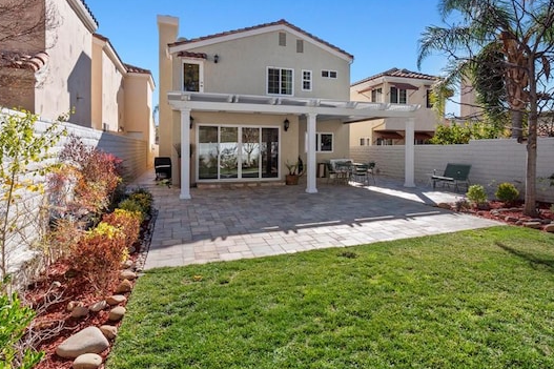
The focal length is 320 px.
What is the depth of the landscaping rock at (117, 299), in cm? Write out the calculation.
Edges: (106, 301), (126, 297)
Actual size ≈ 29.8 cm
Size in the image = √((126 − 106)² + (301 − 297)²) = 20 px
Depth = focal length × actual size ÷ size in the image = 320 × 29.8 ÷ 20 = 476.8 cm
